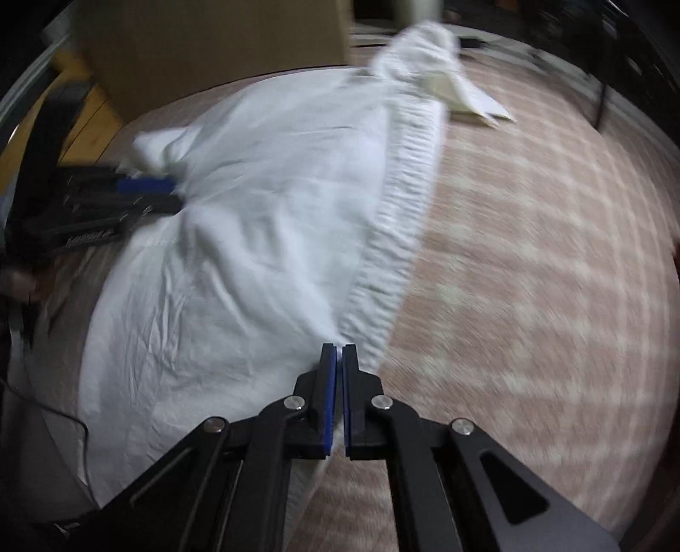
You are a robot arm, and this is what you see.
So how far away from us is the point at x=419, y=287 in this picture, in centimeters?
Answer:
14.8
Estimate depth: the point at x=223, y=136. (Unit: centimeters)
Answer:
19.6
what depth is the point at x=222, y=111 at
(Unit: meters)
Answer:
0.215
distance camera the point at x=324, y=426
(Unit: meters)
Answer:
0.072
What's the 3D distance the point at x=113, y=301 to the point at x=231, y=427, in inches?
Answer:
6.8
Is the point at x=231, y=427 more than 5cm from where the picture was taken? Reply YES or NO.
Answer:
YES
